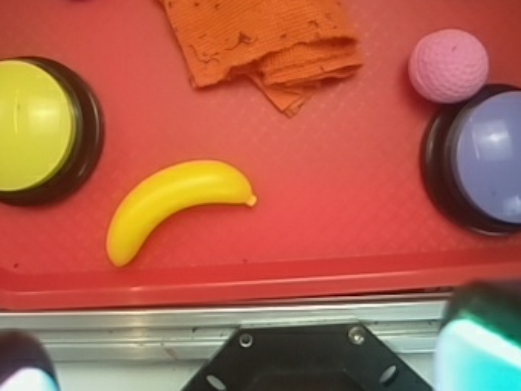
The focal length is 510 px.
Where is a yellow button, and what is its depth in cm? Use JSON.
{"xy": [11, 129], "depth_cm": 26.3}
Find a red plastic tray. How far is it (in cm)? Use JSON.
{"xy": [344, 222], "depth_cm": 30.1}
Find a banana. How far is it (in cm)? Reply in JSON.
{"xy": [187, 184], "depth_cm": 28.2}
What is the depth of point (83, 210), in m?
0.298
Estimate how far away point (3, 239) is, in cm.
29.6
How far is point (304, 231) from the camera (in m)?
0.300
